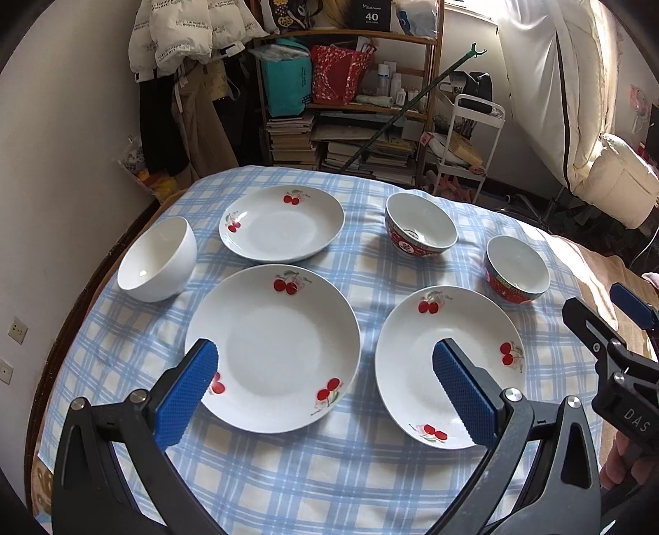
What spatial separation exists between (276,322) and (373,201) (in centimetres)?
26.4

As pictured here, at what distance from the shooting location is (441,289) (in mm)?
284

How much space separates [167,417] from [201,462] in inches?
8.37

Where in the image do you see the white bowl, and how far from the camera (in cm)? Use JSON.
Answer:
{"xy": [159, 257], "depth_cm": 33.4}

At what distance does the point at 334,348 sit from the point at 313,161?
962 mm

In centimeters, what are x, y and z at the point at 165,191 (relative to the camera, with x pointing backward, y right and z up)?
(-94.3, -72.2, 34.2)

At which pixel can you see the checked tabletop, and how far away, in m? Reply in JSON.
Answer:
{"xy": [288, 473], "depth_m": 0.183}

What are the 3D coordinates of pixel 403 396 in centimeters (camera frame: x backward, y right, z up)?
(-22.8, 7.9, -13.1)

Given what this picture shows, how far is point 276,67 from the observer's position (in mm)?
690

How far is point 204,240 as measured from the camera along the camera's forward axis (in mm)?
373

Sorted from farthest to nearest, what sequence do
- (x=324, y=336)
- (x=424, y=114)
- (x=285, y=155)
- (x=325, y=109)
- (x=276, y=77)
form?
(x=285, y=155) > (x=325, y=109) > (x=424, y=114) > (x=276, y=77) > (x=324, y=336)

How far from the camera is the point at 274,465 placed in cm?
18.7

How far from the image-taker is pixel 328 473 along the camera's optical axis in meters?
0.18

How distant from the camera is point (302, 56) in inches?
26.69

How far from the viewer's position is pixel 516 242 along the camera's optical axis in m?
0.31

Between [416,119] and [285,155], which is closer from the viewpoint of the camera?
[416,119]

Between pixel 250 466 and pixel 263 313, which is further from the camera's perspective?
pixel 263 313

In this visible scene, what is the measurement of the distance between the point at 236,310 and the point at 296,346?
86 mm

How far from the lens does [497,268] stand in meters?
0.32
